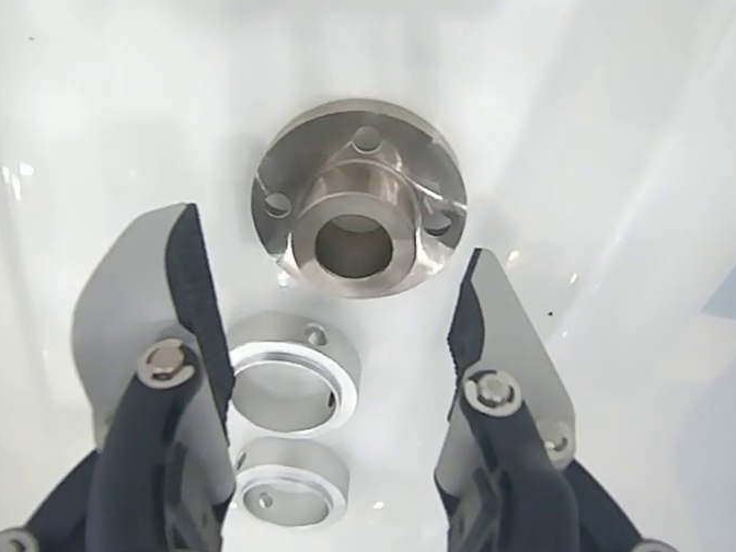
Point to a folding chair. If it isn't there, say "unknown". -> unknown
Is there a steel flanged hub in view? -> yes
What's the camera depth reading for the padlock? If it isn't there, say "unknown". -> unknown
